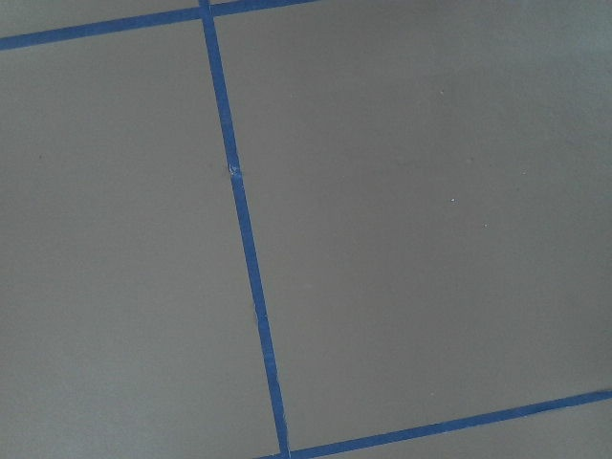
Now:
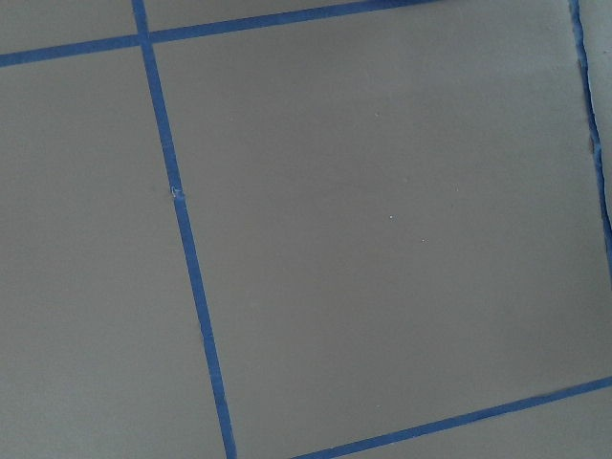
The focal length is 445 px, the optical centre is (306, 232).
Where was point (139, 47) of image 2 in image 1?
[200, 20]
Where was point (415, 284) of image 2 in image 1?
[476, 270]
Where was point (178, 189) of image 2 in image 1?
[235, 167]
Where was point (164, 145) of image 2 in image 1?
[223, 122]
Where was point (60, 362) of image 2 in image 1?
[117, 337]
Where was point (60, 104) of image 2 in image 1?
[121, 79]
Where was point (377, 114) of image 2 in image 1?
[442, 91]
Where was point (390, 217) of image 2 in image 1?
[452, 200]
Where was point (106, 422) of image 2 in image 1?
[161, 397]
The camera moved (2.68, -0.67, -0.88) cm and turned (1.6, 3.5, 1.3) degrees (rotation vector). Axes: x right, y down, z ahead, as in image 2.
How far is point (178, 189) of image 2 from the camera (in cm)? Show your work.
Same point in image 1: (235, 167)
Lens distortion: small
With the camera's turn undone = (235, 167) rotated by (-1.6, -3.5, -1.3) degrees = (206, 181)
Shift in x = 206 - 178 = 28 px
Pixels from centre = 206 - 306 = -100 px
Depth = (focal length * move right - pixels from centre * move ahead) / shift = (445 * 2.68 - (-100) * (-0.88)) / 28 = (1192.6 - 88) / 28 = 1104.6 / 28 = 39.4 cm
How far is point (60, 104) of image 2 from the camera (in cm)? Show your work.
Same point in image 1: (121, 79)
Lens distortion: small
With the camera's turn undone = (121, 79) rotated by (-1.6, -3.5, -1.3) degrees = (87, 93)
Shift in x = 87 - 60 = 27 px
Pixels from centre = 87 - 306 = -219 px
Depth = (focal length * move right - pixels from centre * move ahead) / shift = (445 * 2.68 - (-219) * (-0.88)) / 27 = (1192.6 - 192.72) / 27 = 999.88 / 27 = 37.0 cm
